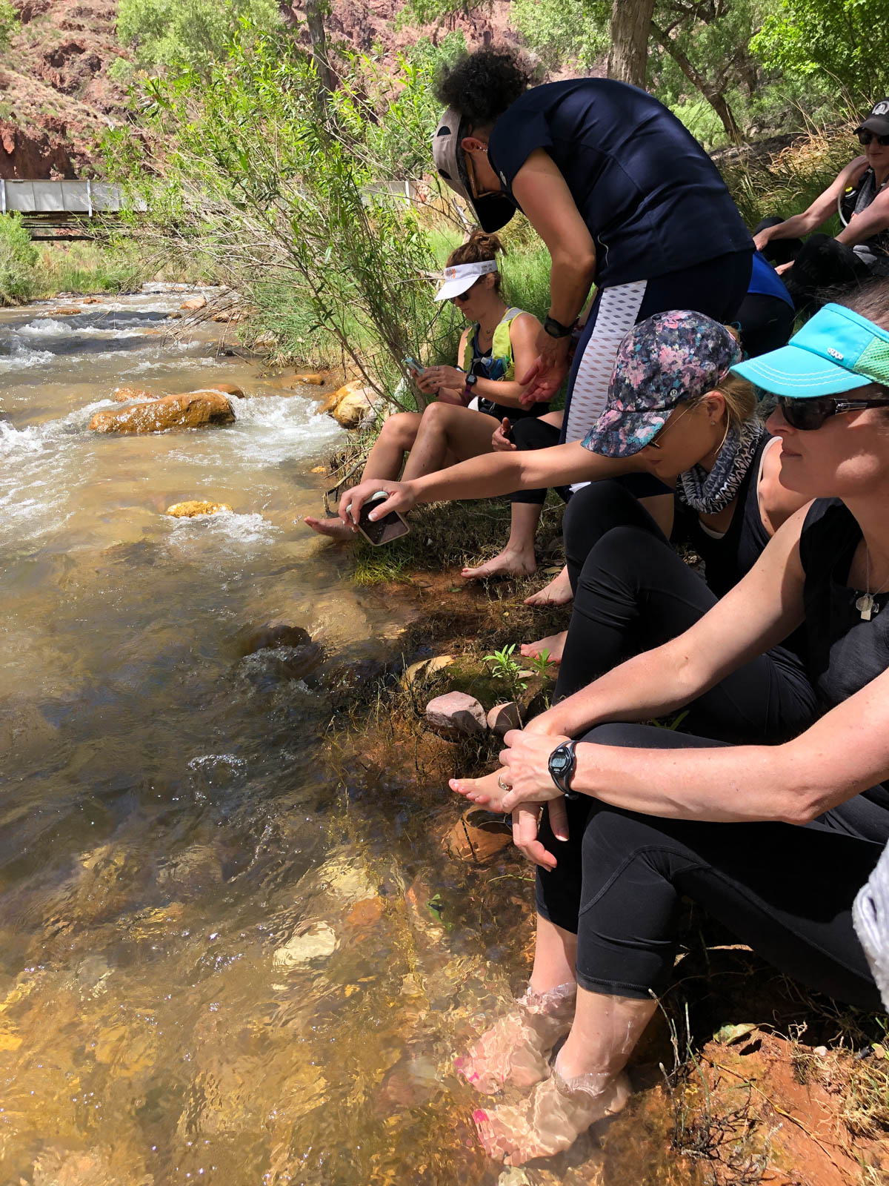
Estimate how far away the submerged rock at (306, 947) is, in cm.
199.7
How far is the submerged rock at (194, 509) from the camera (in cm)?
491.0
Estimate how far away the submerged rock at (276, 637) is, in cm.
341.0
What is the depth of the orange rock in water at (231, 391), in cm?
779.3
